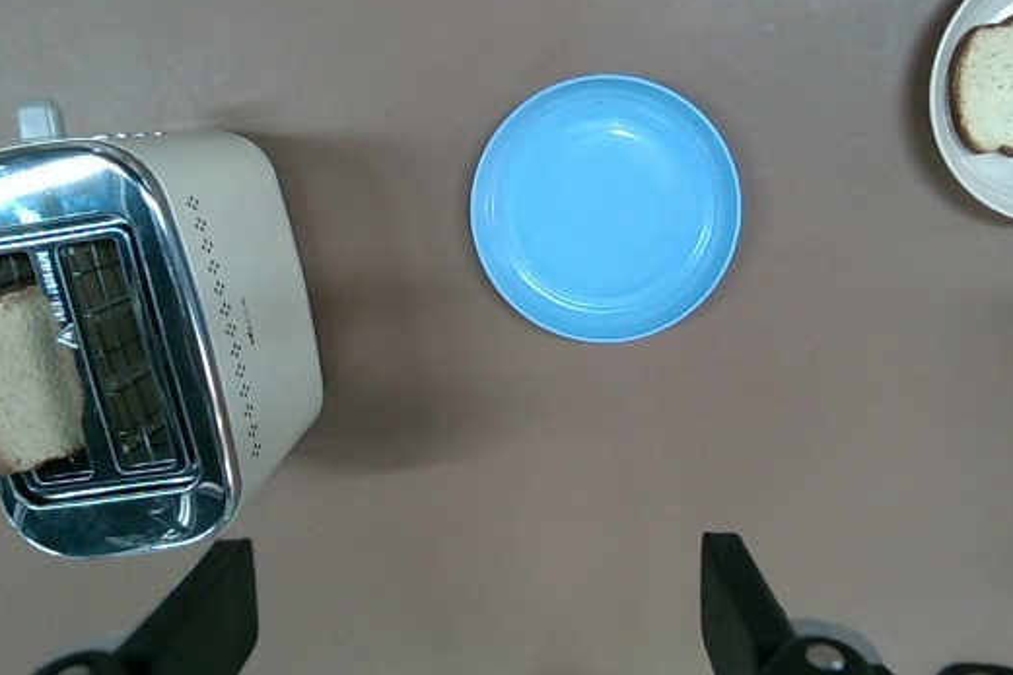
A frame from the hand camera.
> From the camera, how far is the blue plate? I need it in mm.
about 573mm
> Distance between the blue plate seen at <605, 213> and the toaster seen at <156, 242> please
I need it in mm.
about 309mm
> Is the breadth of the blue plate smaller than 400mm?
yes
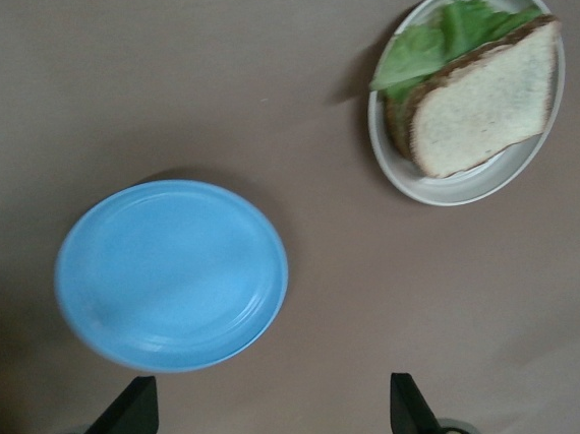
> From the camera, how far is the bread slice? I need it in mm.
about 346mm
> Distance between the plate seen at <170, 279> and the bread slice seen at <486, 102> please
I need it in mm.
about 331mm
> Is the breadth of the plate seen at <170, 279> smaller than 480mm?
yes
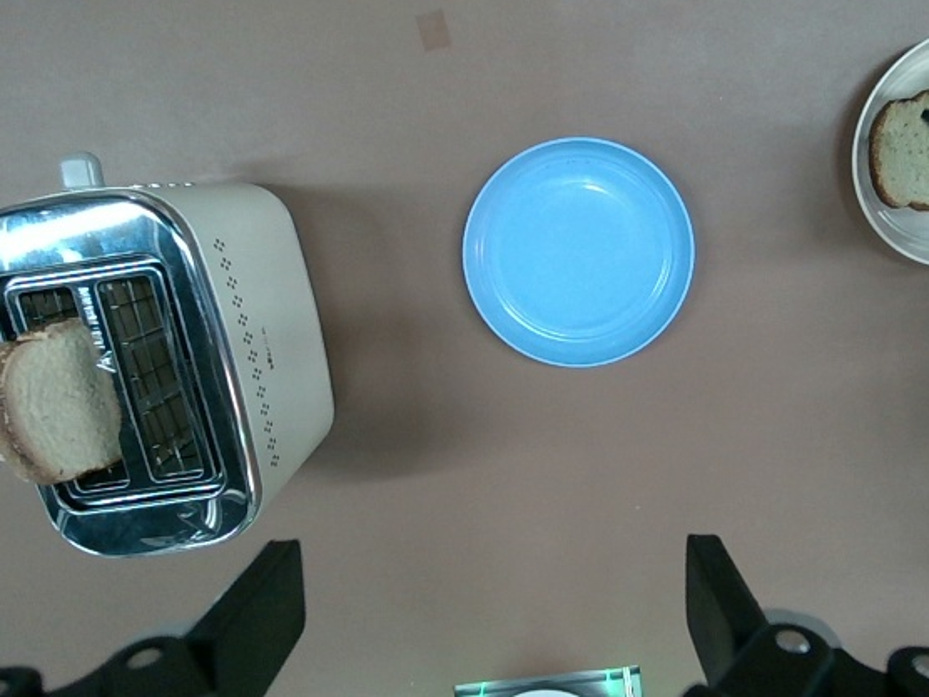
> From the camera, how far is the plate seen at <577, 231>? I need it in mm.
about 570mm
> Distance between the toaster seen at <184, 276> and the plate seen at <577, 231> please
I need it in mm.
about 308mm
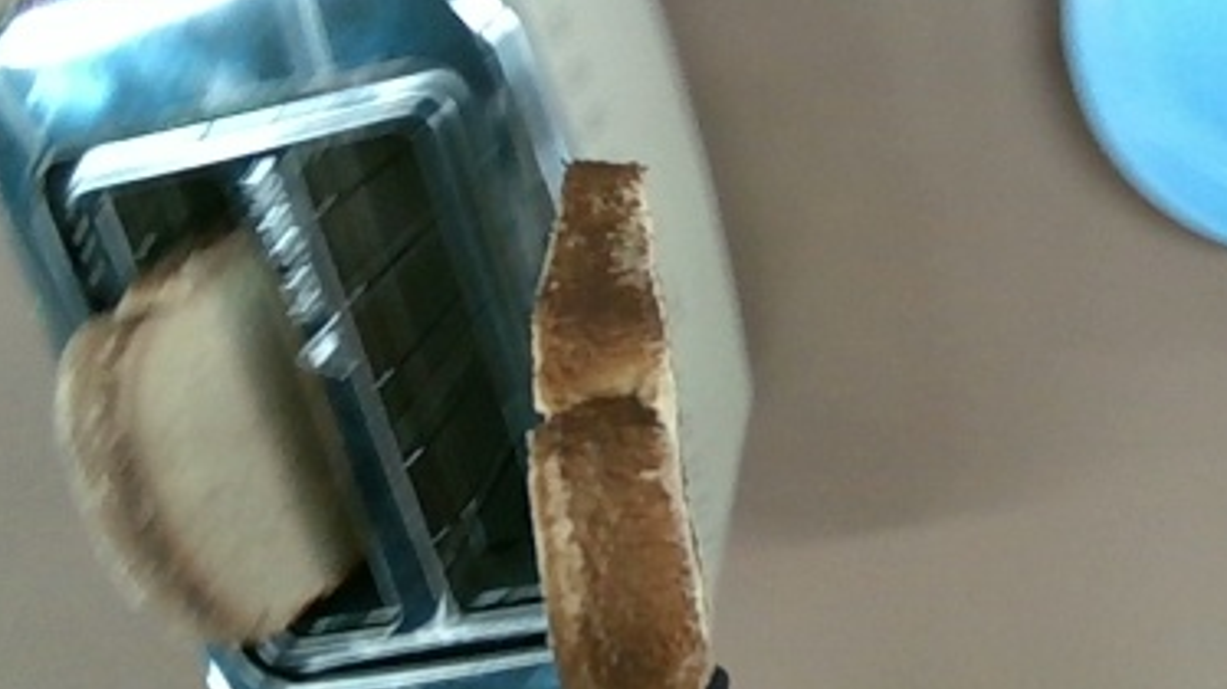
> From the camera, how far is the bread slice seen at <188, 418>? I need it in mm.
about 311mm
> Distance between the toaster seen at <359, 67> and the bread slice seen at <188, 418> please
I need it in mm.
about 96mm
